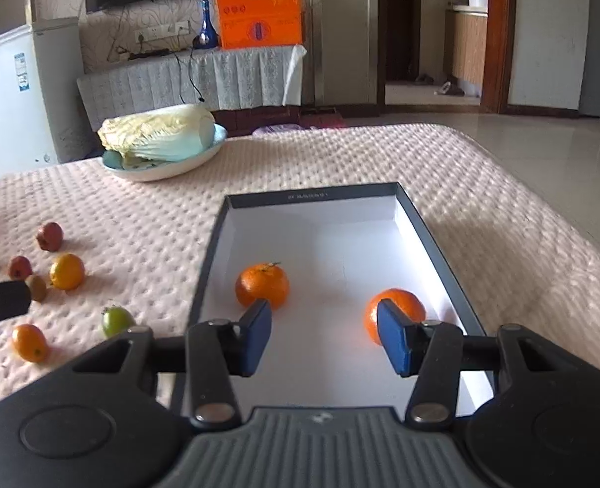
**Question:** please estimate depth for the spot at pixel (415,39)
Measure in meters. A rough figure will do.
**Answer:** about 2.99 meters

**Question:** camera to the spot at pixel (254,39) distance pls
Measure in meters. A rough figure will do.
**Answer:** about 1.57 meters

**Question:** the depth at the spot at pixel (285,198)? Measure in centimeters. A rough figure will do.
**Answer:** about 35 centimeters

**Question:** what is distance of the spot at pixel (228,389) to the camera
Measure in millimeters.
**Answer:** about 66 millimeters

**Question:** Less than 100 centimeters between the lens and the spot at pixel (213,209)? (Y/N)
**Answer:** Y

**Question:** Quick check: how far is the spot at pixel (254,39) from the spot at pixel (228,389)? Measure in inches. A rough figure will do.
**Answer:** about 72 inches

